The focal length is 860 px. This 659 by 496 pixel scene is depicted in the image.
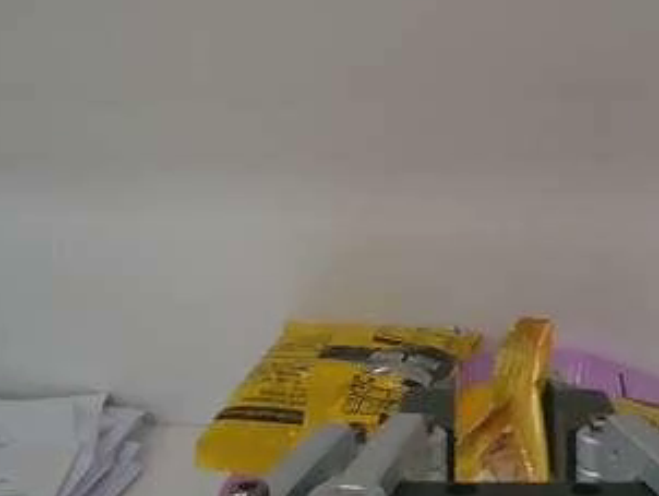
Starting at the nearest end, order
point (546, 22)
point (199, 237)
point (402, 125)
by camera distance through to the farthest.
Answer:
point (546, 22), point (402, 125), point (199, 237)

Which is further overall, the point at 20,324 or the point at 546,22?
the point at 20,324

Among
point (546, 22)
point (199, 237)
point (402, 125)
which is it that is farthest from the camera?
point (199, 237)

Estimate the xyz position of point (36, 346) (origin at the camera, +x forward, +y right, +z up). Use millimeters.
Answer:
(553, -175, -59)

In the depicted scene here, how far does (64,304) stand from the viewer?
536 mm

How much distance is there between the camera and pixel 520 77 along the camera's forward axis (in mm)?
405

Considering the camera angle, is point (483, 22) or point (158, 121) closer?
point (483, 22)

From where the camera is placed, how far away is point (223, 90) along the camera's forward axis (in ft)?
1.487

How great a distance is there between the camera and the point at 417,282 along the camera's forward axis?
1.533ft

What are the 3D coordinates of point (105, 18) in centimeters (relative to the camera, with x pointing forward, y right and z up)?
(45.6, -11.3, 11.9)

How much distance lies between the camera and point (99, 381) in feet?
1.813

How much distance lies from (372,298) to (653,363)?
0.156m

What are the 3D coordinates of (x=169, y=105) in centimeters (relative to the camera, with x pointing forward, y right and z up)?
(46.6, -8.3, 7.5)

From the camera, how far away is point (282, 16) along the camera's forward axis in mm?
428

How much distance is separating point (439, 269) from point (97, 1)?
8.86 inches

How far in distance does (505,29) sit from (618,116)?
0.069 meters

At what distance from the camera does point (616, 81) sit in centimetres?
38.9

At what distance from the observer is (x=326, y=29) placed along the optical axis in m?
0.424

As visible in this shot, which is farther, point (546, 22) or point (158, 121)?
point (158, 121)

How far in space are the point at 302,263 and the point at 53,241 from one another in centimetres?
14.7

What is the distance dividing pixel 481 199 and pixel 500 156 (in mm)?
27

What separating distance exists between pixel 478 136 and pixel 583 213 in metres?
0.066

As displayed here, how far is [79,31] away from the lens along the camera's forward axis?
0.463 meters
